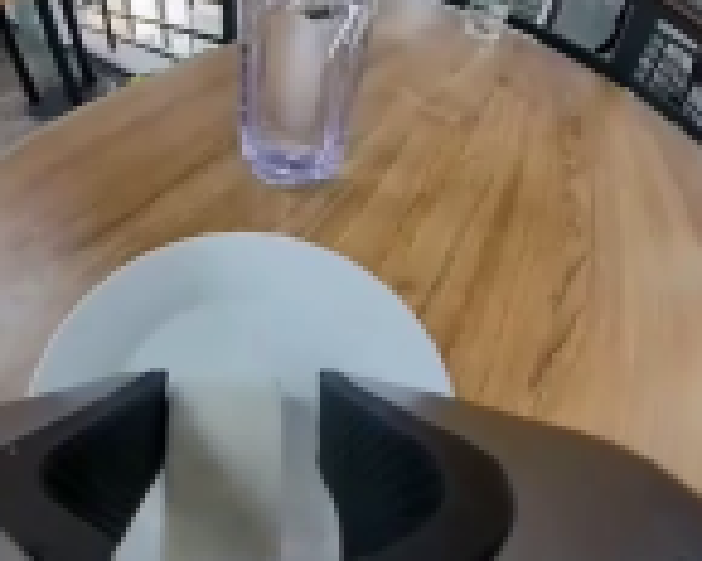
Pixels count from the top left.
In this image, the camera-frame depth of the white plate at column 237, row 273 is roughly one hundred thirty-one millimetres.
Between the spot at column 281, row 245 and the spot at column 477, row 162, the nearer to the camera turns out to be the spot at column 281, row 245.
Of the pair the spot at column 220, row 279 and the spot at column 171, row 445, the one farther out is the spot at column 220, row 279.
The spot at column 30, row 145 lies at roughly one hundred thirty-seven millimetres from the camera.
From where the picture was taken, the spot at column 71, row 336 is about eighty-nine millimetres away.
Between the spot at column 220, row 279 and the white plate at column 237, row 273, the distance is eight millimetres.
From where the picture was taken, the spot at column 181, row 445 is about ninety-one millimetres away.
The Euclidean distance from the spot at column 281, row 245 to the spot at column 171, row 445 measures ninety millimetres.
